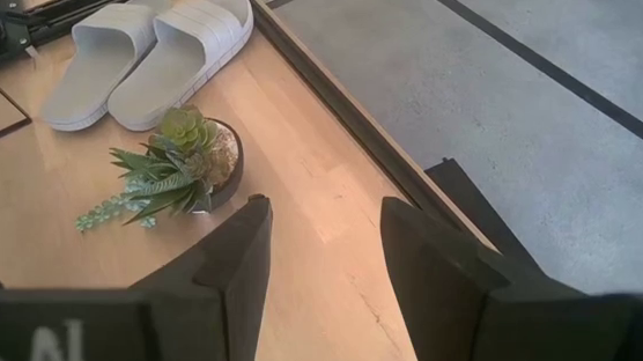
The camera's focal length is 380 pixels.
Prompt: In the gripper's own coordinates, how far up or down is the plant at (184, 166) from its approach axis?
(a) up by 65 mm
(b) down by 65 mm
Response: (b) down by 65 mm

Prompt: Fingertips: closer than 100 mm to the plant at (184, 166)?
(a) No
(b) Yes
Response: (a) No

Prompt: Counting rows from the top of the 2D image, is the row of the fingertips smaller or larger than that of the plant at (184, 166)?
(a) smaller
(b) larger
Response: (b) larger

